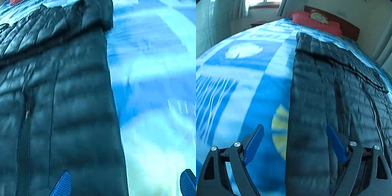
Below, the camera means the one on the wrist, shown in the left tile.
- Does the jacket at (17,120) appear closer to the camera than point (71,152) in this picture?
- No.
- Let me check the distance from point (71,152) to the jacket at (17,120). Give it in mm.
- Around 84 mm, point to point.
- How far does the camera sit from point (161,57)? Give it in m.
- Somewhere near 0.21 m.
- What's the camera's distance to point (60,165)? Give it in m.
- It's 0.13 m away.
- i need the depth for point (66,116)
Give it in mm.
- The camera is 167 mm from point (66,116).
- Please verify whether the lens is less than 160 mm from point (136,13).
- No.
